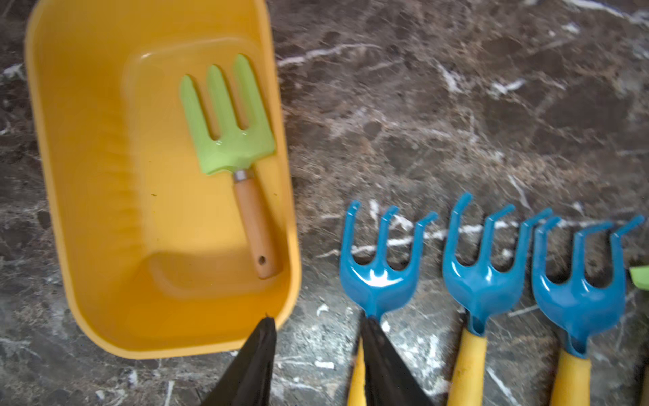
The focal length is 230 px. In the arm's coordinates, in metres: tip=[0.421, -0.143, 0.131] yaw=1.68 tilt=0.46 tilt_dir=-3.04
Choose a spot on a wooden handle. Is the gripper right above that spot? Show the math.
Wooden handle: pixel (255, 217)
Where the gripper would land: (318, 259)
Offset right in the image ≈ -0.052 m
Offset up in the image ≈ 0.038 m
Image right, in the arm's axes = (cos(yaw), sin(yaw)) = (cos(1.68), sin(1.68)) = (-0.109, 0.994)
Image up, in the arm's axes = (-sin(yaw), cos(yaw)) = (-0.994, -0.109)
Move = offset right · image right + offset up · image up = -0.052 · (-0.109, 0.994) + 0.038 · (-0.994, -0.109) = (-0.032, -0.056) m
Target = tip + move = (0.421, -0.143) + (-0.032, -0.056) = (0.389, -0.199) m
Length of the move = √((-0.032)² + (-0.056)²) = 0.064 m
Lined up (within 0.02 m)? 0.064 ≥ 0.02, so no
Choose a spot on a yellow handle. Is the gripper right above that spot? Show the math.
Yellow handle: pixel (465, 393)
Where the gripper would land: (318, 259)
Offset right in the image ≈ 0.125 m
Offset up in the image ≈ -0.103 m
Image right, in the arm's axes = (cos(yaw), sin(yaw)) = (cos(1.68), sin(1.68)) = (-0.109, 0.994)
Image up, in the arm's axes = (-sin(yaw), cos(yaw)) = (-0.994, -0.109)
Move = offset right · image right + offset up · image up = 0.125 · (-0.109, 0.994) + (-0.103) · (-0.994, -0.109) = (0.089, 0.135) m
Target = tip + move = (0.421, -0.143) + (0.089, 0.135) = (0.510, -0.008) m
Length of the move = √(0.089² + 0.135²) = 0.162 m
Lined up (within 0.02 m)? 0.162 ≥ 0.02, so no
